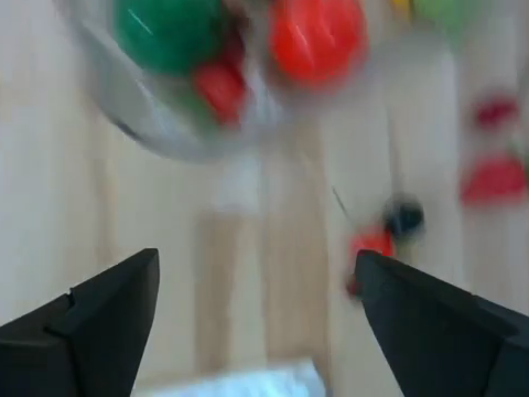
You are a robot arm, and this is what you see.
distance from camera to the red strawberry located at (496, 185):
210 millimetres
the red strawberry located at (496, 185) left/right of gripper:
Right
